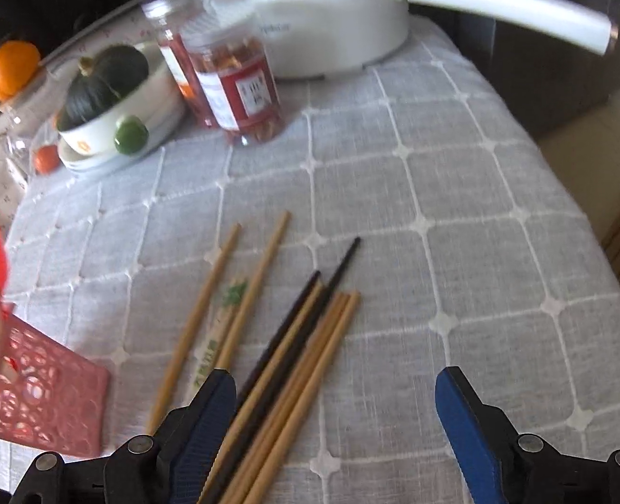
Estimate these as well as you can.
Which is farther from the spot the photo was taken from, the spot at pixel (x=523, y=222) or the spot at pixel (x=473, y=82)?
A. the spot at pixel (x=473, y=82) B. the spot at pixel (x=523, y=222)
A.
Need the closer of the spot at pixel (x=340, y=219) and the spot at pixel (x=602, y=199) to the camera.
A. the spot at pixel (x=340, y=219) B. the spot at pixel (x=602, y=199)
A.
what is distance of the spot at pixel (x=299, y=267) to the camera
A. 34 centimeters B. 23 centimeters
B.
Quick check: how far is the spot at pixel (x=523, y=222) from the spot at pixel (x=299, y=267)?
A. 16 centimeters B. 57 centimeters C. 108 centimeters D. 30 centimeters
A.
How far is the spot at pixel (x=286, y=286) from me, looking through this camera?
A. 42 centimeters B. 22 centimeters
B.
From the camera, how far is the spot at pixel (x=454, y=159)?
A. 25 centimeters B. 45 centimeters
A.
